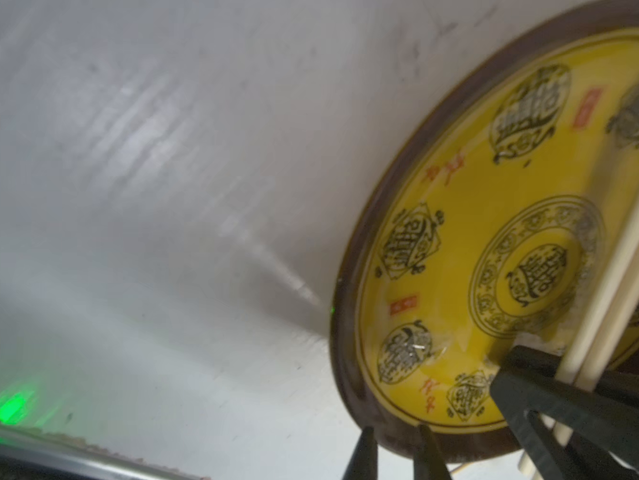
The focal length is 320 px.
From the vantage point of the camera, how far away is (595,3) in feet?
0.23

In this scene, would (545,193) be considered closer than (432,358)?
Yes

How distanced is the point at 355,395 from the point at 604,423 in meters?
0.08

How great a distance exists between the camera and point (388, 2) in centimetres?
7.0

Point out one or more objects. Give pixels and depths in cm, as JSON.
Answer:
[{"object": "yellow plate", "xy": [390, 205], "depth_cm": 8.8}]

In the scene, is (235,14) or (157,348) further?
(157,348)

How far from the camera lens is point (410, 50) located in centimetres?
7.4

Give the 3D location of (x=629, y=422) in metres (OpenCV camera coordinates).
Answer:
(0.093, 0.051, 0.078)

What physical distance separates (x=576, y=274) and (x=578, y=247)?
0.01m

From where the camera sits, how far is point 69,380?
0.10 m

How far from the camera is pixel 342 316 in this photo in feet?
0.34

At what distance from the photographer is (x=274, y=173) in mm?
84

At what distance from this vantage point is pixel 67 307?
0.09 metres

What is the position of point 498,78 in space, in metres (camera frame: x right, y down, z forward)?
(0.046, -0.038, 0.076)

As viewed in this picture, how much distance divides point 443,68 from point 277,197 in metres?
0.05

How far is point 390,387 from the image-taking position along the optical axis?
0.381ft

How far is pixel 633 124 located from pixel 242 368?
0.467 feet

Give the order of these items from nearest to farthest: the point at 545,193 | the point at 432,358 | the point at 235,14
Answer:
the point at 235,14, the point at 545,193, the point at 432,358
